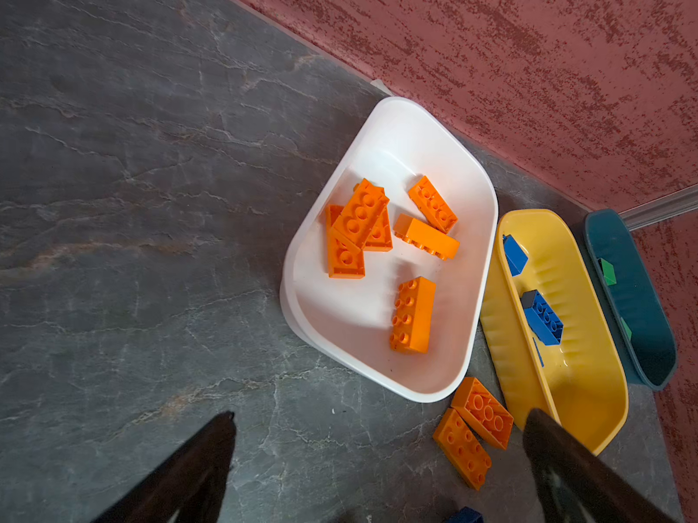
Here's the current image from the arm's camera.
Given the white container at (337, 313) and the orange lego at (453, 436), the object more distant from the gripper's fingertips is the orange lego.
Horizontally in the image, the yellow tub at (576, 385) is, relative to the orange lego at (453, 436), to the right.
Pushing the yellow tub at (576, 385) to the white container at (337, 313) moves it, in depth from the camera, closer
The orange brick at (415, 297) lies, in relation to the yellow tub at (576, 385), on the left side of it in the image.
